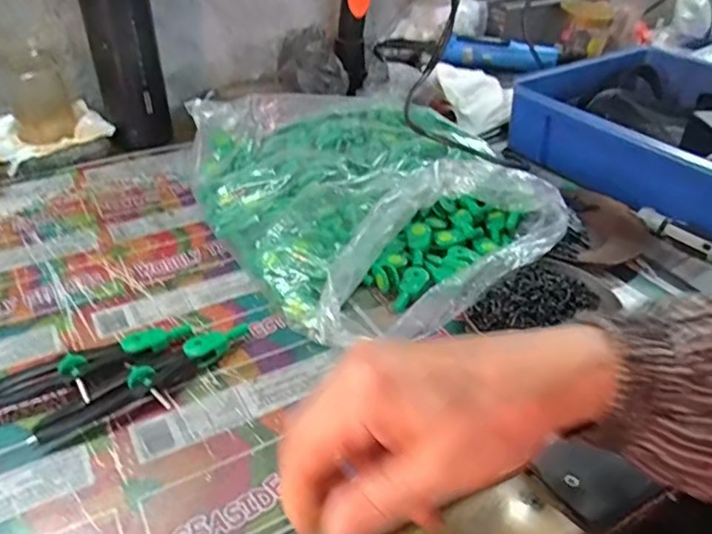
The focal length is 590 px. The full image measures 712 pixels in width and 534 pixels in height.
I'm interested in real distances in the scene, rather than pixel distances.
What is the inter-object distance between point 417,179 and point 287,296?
0.558 ft

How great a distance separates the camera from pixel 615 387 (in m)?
0.222

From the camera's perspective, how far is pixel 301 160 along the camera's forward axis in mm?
542

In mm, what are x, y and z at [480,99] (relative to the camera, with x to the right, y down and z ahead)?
(153, -206, 719)

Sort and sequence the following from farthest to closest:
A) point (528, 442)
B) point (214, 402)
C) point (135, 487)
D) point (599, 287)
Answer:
1. point (599, 287)
2. point (214, 402)
3. point (135, 487)
4. point (528, 442)

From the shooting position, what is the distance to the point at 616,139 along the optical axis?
1.785 ft

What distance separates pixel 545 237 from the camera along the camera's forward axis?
46.9 cm

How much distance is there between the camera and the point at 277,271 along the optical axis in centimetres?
43.2

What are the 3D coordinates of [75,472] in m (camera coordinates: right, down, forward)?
(-0.154, 0.113, 0.320)

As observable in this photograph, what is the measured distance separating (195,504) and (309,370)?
0.363ft

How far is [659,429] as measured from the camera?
0.232m

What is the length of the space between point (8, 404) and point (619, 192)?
0.553m

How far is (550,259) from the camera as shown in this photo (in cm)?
47.0

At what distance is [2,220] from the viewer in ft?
1.738

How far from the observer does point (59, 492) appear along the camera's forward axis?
12.25 inches

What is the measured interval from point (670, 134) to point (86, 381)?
69.2cm

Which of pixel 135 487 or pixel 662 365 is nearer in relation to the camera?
pixel 662 365

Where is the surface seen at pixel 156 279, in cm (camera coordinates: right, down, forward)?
(-15.8, 1.0, 46.5)

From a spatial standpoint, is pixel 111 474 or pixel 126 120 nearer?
pixel 111 474

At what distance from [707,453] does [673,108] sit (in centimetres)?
63.1

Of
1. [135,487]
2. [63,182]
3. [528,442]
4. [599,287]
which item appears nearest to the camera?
[528,442]

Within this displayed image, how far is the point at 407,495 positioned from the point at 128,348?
0.782 ft

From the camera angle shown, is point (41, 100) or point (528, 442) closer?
point (528, 442)
